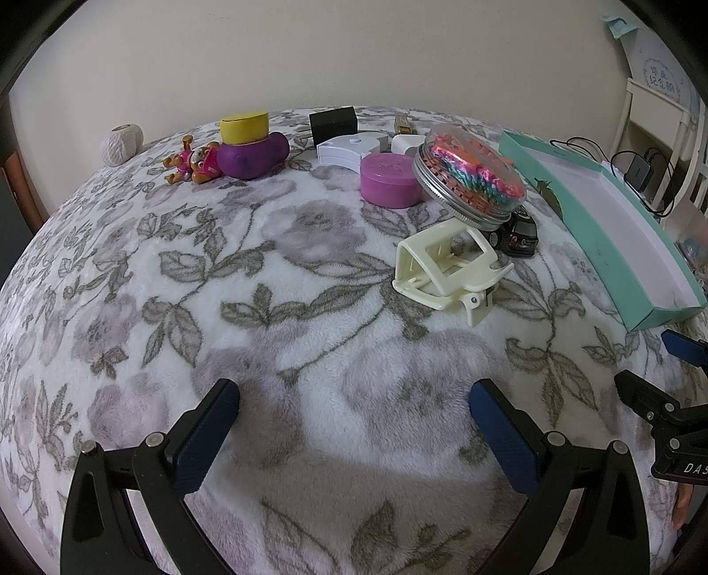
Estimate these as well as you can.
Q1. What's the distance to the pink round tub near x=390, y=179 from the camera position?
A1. 17.0 centimetres

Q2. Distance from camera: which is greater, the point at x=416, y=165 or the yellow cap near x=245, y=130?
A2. The yellow cap near x=245, y=130

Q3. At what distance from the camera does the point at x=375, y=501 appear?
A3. 8.1 centimetres

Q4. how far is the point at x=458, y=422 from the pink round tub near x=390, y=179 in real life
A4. 15.3 centimetres

